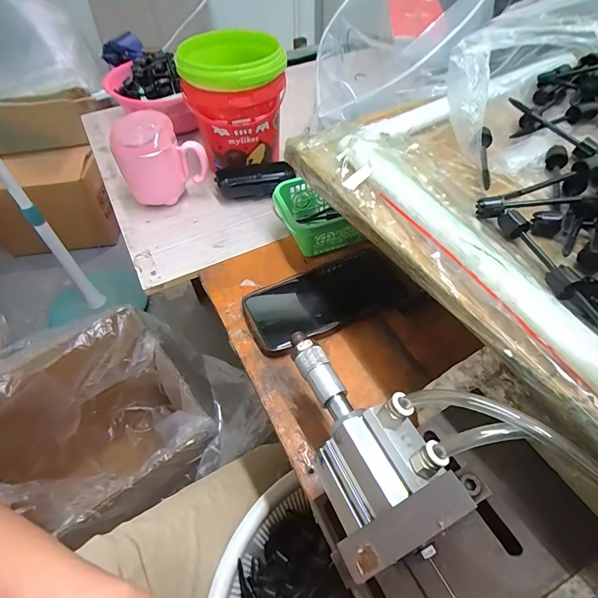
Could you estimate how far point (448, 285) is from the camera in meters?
0.235

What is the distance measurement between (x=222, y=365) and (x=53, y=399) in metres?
0.362

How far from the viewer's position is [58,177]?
1282 mm

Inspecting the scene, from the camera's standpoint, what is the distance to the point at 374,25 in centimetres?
84.9

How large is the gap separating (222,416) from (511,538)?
427 mm

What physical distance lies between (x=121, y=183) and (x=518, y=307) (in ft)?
1.823

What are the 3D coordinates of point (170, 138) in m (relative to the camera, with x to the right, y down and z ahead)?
(-0.156, -0.196, 0.456)

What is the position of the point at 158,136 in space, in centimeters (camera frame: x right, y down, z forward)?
(-16.8, -19.4, 44.6)

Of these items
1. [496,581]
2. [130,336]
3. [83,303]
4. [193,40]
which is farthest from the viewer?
[83,303]

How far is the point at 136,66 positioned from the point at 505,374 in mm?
687

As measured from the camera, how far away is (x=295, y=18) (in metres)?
1.396

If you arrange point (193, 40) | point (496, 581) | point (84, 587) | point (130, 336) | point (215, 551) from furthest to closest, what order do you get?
1. point (130, 336)
2. point (193, 40)
3. point (215, 551)
4. point (84, 587)
5. point (496, 581)

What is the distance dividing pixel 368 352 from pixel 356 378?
32 millimetres

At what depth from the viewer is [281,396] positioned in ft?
1.103

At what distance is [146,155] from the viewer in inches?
17.58

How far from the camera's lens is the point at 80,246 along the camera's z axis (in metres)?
1.477

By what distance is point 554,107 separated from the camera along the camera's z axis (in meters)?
0.360

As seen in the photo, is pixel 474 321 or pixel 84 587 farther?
pixel 84 587

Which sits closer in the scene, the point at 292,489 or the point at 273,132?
the point at 292,489

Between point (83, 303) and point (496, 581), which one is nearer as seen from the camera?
point (496, 581)

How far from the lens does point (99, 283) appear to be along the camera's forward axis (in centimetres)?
153.1

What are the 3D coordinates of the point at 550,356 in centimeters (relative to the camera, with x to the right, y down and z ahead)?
(13.1, 3.0, 19.5)

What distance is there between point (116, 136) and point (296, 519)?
539 mm
